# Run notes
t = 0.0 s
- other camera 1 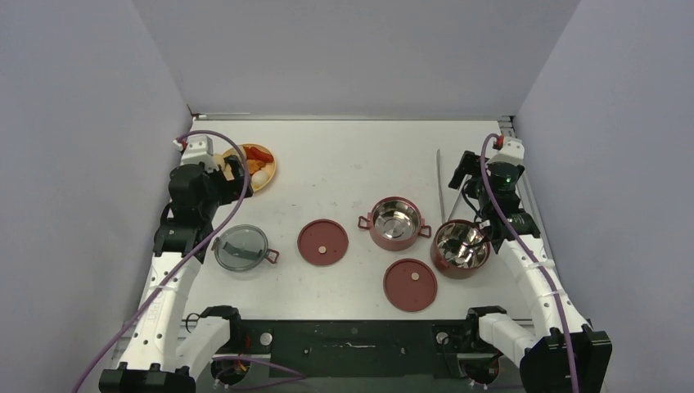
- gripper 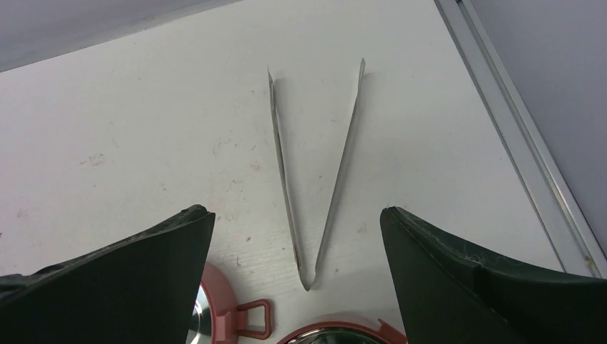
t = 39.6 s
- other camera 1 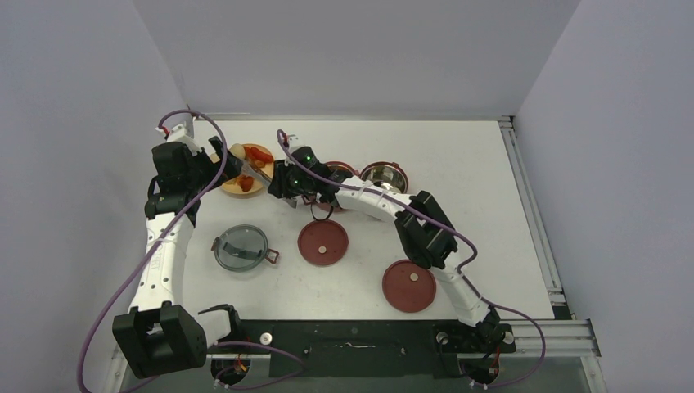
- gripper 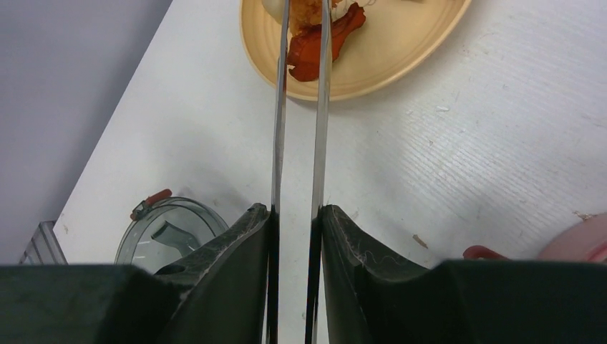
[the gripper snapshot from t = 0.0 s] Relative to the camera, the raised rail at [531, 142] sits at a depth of 35.9cm.
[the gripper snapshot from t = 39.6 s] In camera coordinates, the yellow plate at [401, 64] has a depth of 22.5cm.
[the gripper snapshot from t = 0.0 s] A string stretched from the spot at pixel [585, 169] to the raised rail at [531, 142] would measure 5.6cm.
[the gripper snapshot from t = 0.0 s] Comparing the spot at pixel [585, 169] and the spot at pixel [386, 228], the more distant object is the spot at pixel [585, 169].
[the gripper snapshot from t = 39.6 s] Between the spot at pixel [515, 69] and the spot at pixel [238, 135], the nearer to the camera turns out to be the spot at pixel [515, 69].
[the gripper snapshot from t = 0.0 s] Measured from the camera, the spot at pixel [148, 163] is 41.5cm away.
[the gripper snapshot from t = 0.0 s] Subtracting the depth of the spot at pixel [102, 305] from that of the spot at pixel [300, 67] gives 36.0cm.
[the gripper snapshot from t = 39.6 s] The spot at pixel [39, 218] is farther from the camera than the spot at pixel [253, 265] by 39.7cm.
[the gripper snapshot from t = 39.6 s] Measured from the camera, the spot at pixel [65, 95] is 38.8cm away.
